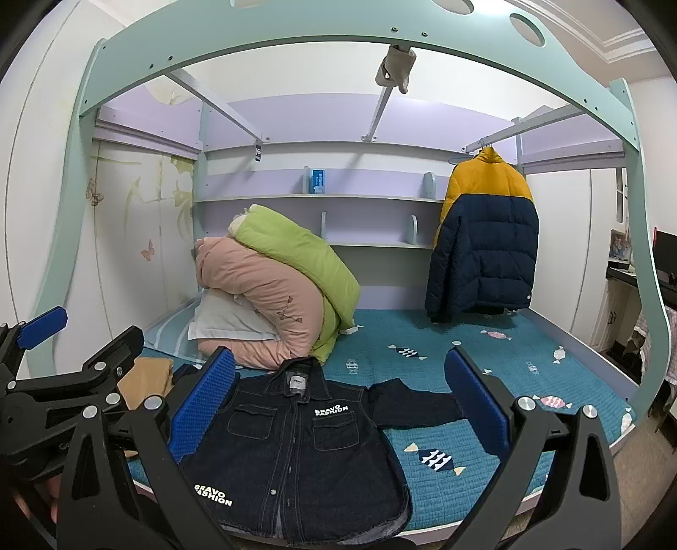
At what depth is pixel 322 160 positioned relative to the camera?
1320 millimetres

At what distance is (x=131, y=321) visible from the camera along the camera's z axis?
82.4 centimetres

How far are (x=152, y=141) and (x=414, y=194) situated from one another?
52.16 inches

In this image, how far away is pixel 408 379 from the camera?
0.841 meters

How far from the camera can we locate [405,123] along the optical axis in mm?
1214

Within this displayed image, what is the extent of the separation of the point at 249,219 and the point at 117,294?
62.8 cm

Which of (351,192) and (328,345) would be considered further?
(351,192)

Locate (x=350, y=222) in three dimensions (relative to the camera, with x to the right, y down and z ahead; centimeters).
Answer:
(6.6, -28.5, 133.5)

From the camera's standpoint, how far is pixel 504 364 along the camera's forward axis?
864 millimetres

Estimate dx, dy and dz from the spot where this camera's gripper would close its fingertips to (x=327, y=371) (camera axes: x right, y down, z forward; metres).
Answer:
(-0.036, 0.300, 0.772)

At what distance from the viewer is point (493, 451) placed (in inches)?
2.50

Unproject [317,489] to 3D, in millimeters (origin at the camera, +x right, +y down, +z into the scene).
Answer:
(-43, 456, 425)

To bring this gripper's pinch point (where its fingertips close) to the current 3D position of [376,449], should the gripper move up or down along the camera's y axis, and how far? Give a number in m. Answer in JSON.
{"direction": "down", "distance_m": 0.383}

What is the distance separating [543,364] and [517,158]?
1.201 metres

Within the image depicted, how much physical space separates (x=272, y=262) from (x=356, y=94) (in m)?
1.061

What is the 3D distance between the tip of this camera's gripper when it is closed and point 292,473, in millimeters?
541

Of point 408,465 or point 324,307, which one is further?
point 324,307

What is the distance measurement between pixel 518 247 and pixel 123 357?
134.4 centimetres

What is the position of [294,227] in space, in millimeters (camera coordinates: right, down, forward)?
(-178, -207, 1059)

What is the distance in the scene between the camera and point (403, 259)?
141.7 cm

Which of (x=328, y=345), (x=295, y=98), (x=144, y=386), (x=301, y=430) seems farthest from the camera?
(x=295, y=98)

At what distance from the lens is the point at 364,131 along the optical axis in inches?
48.90

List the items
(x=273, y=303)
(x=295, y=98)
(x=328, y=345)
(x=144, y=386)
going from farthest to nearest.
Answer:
(x=295, y=98), (x=328, y=345), (x=273, y=303), (x=144, y=386)

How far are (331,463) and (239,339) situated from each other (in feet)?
1.773

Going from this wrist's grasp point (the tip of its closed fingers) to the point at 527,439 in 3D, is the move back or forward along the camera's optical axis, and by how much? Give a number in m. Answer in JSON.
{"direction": "back", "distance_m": 0.079}

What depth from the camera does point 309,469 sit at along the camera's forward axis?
1.587 feet

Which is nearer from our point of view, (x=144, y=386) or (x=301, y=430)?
(x=144, y=386)
